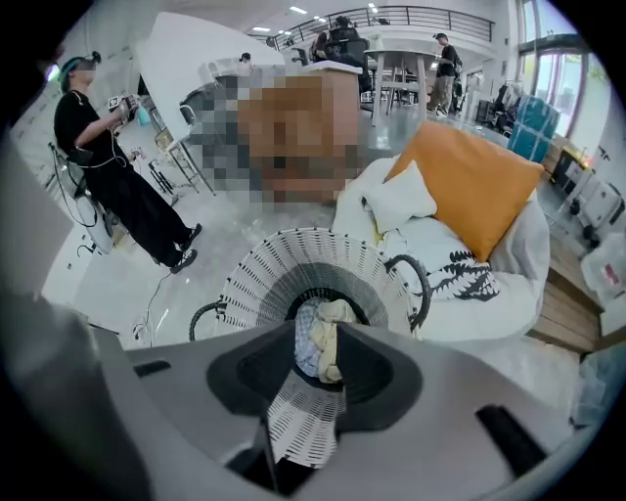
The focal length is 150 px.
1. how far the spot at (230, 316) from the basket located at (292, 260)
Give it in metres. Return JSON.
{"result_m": 0.219}
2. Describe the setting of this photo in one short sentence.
It is a bright, open indoor workspace with a shiny pale floor and an upper level behind a railing.
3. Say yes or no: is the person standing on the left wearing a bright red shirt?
No, the shirt is black.
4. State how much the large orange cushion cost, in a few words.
Can't tell from the photo.
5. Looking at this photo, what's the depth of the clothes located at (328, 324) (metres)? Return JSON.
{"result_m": 0.474}
